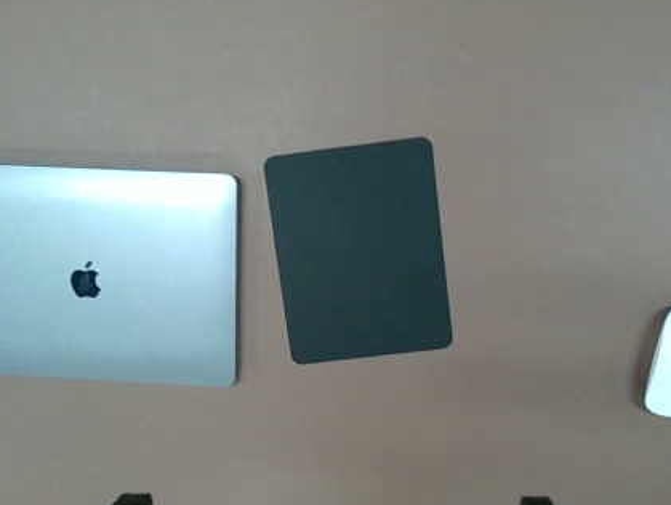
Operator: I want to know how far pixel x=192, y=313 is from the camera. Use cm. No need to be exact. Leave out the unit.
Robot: 62
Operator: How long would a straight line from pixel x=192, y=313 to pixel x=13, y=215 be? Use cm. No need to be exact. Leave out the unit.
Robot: 20
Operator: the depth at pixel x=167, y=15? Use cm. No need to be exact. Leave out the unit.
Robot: 60
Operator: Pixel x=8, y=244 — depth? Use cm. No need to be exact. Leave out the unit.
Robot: 63
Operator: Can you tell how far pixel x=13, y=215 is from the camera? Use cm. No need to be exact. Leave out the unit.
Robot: 62
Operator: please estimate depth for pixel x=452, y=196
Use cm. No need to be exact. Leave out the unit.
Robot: 59
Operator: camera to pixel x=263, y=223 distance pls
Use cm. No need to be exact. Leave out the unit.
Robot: 61
